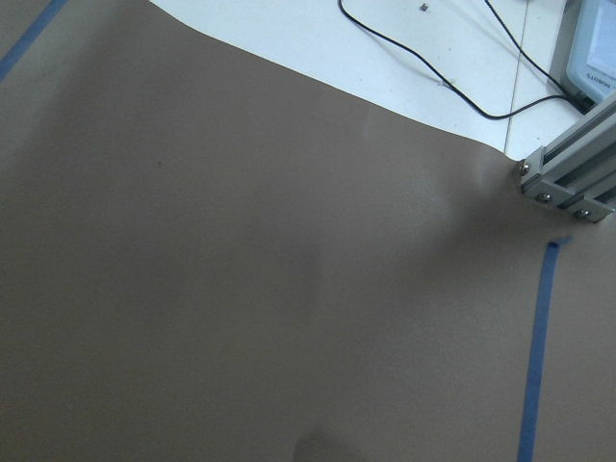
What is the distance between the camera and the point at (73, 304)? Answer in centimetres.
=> approx. 25.0 centimetres
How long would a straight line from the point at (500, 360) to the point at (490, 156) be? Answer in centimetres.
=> approx. 15.5 centimetres
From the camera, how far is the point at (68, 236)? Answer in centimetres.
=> approx. 26.3 centimetres
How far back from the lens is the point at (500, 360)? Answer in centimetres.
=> approx. 29.0 centimetres
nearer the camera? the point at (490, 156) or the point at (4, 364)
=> the point at (4, 364)
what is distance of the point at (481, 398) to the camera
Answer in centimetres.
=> approx. 27.8 centimetres
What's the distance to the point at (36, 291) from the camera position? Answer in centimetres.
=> approx. 24.8 centimetres
